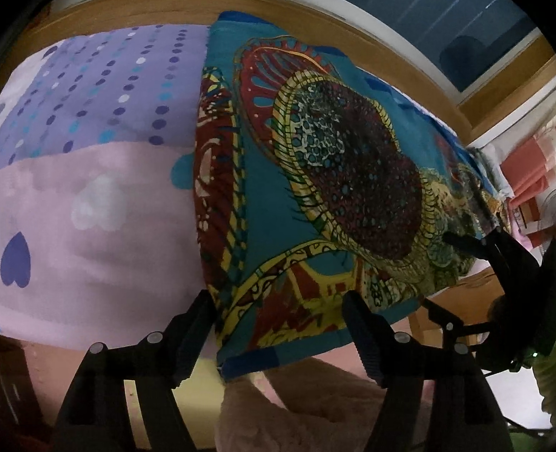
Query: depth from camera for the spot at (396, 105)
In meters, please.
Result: 0.329
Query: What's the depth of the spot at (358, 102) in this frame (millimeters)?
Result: 255
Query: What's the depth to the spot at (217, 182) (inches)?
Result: 5.1
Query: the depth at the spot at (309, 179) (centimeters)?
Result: 16.6
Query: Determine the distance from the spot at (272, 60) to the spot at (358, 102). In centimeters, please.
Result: 12.9
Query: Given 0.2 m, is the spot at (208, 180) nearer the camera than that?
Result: yes
